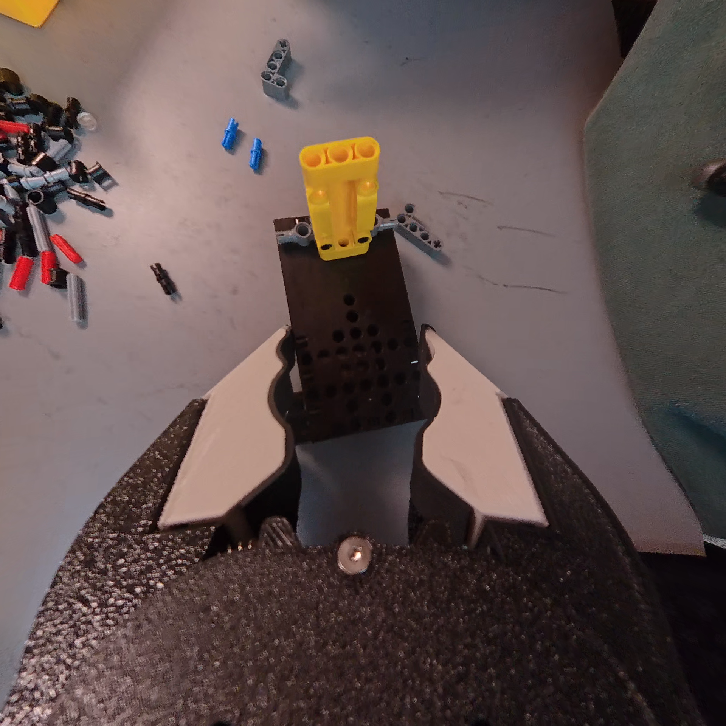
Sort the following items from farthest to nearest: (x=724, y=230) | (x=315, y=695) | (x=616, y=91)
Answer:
1. (x=616, y=91)
2. (x=724, y=230)
3. (x=315, y=695)

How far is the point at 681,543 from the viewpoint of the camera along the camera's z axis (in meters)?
0.169

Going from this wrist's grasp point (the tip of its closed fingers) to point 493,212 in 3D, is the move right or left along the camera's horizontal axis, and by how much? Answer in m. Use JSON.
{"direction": "right", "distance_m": 0.080}

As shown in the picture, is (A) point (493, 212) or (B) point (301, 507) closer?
(B) point (301, 507)

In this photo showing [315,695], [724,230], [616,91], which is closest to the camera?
[315,695]

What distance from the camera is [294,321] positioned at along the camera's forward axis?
0.452 ft

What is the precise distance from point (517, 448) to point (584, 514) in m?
0.018

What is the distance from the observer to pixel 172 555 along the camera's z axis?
0.056m

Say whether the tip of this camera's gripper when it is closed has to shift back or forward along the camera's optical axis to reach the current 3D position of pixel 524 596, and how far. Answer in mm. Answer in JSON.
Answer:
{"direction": "back", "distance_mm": 105}

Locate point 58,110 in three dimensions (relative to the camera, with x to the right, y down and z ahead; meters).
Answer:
(-0.157, -0.130, 0.157)

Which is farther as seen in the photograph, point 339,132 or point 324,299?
point 339,132

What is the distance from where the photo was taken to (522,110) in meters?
0.201

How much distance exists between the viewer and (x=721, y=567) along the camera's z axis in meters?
0.163

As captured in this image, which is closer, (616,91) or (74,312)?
(74,312)

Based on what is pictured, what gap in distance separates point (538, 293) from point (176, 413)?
0.210 metres

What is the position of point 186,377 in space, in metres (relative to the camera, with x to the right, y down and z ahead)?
(-0.087, 0.007, 0.151)

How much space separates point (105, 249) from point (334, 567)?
187mm

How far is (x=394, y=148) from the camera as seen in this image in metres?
0.185

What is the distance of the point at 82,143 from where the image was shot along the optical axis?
161mm

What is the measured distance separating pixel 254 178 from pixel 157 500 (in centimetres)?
17.1

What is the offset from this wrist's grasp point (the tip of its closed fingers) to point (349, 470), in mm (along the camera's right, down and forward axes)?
(-7, 69, 2)

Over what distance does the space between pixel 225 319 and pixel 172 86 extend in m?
0.140

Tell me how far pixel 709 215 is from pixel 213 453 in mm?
227

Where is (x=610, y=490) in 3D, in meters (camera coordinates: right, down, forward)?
(0.137, 0.071, 0.169)

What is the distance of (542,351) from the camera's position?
0.177 meters

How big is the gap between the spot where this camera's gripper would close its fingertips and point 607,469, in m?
0.157

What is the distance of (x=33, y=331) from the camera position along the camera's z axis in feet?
0.475
